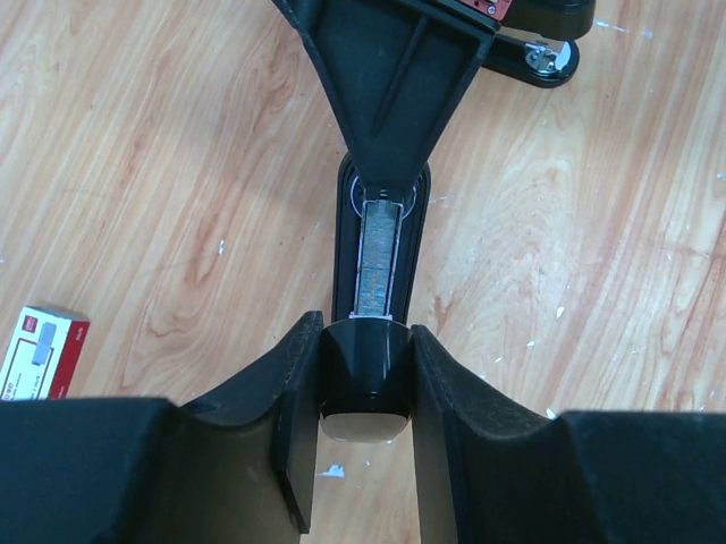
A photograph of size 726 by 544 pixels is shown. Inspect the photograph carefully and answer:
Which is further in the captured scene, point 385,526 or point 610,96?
point 610,96

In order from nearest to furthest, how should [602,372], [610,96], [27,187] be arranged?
1. [602,372]
2. [610,96]
3. [27,187]

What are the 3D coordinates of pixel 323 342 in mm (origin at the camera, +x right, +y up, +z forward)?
(-14, -20, 133)

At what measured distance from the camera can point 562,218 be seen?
27.2 cm

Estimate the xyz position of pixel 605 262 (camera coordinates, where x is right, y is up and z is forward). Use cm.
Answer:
(14.2, 0.8, 26.6)

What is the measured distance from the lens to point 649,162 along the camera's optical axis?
10.66 inches

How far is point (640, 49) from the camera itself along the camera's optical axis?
0.922 ft

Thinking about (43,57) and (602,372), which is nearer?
(602,372)

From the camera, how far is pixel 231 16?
318mm

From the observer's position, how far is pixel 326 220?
0.289 m

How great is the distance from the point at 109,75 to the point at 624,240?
37.3 centimetres

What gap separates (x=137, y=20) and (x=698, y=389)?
0.448m

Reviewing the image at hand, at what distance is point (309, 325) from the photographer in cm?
13.5

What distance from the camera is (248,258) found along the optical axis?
291mm

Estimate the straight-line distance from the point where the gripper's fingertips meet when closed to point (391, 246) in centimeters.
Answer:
4.4

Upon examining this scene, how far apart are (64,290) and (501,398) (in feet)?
1.054

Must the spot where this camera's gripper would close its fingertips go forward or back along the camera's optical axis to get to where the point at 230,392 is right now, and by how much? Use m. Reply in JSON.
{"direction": "back", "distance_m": 0.064}

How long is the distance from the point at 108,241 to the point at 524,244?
27.8 cm

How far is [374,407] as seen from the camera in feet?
0.399

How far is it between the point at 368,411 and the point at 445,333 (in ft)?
0.509

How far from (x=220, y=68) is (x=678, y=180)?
312 mm

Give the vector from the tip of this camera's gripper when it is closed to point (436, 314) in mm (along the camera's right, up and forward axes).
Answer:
(41, -5, 123)

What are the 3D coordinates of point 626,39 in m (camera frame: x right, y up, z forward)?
(0.166, 0.153, 0.283)

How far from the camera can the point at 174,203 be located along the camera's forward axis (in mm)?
302

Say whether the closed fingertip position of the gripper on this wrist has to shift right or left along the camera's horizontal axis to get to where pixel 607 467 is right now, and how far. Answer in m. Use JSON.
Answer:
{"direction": "right", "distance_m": 0.018}

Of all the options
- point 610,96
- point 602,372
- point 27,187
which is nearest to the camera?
point 602,372
